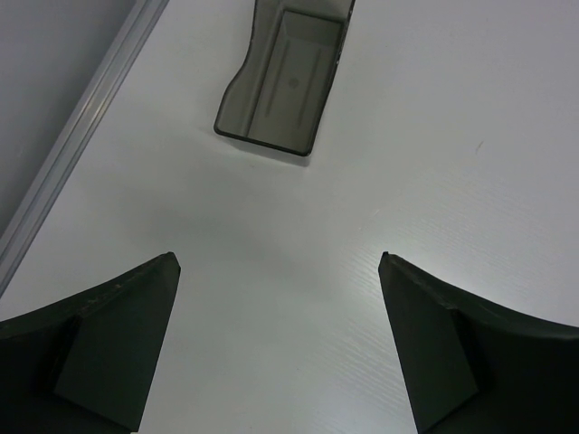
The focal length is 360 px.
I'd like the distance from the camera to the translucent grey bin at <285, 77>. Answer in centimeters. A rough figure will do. 34cm.
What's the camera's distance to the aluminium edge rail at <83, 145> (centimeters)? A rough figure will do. 36cm.
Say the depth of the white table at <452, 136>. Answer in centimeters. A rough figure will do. 33cm.
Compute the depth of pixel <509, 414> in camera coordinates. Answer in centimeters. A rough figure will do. 6cm.
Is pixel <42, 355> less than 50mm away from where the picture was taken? No.
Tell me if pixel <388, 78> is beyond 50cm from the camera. No.
